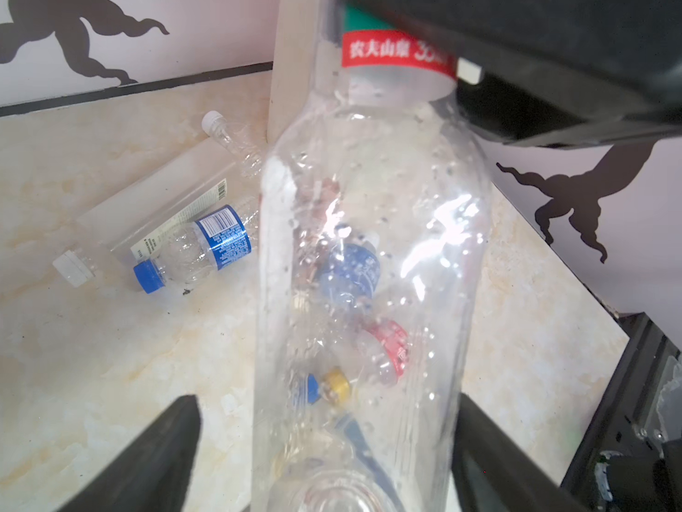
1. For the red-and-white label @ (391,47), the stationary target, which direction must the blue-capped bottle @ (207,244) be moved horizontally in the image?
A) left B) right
B)
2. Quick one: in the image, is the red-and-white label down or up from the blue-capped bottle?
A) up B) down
A)
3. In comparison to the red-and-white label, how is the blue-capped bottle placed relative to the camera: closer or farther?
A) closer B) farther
B)
